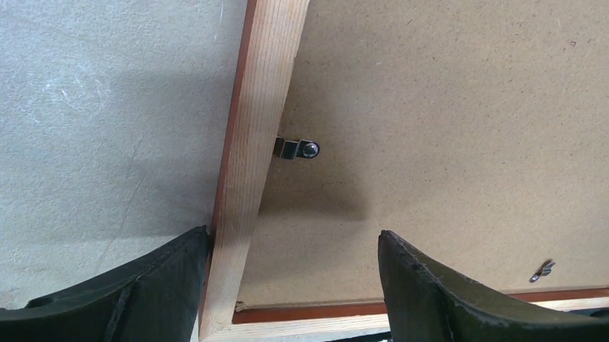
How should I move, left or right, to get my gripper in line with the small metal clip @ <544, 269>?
I'm going with right.
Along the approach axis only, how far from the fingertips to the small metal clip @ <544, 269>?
Approximately 3.5 centimeters.
